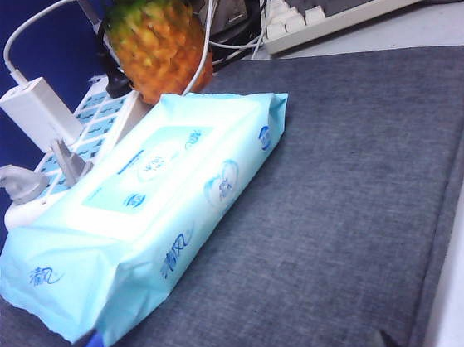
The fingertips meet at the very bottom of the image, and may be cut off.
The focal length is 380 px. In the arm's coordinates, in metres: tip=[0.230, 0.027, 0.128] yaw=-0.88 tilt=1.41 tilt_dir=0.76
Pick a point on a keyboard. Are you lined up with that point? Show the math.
Keyboard: at (301, 13)
Spot straight below the gripper: below the image
Error right in the image: about 0.023 m
Error up in the image: about 0.430 m
Image right, in the arm's axes = (cos(yaw), sin(yaw)) = (cos(-0.88), sin(-0.88)) = (0.637, -0.771)
Image up, in the arm's axes = (-sin(yaw), cos(yaw)) = (0.771, 0.637)
Move = error right * image right + error up * image up = 0.023 * (0.637, -0.771) + 0.430 * (0.771, 0.637) = (0.346, 0.256) m
New position = tip + move = (0.230, 0.027) + (0.346, 0.256) = (0.576, 0.283) m
Distance to move = sqrt(0.346^2 + 0.256^2) = 0.430 m
Lined up (within 0.02 m)? 0.430 >= 0.02, so no
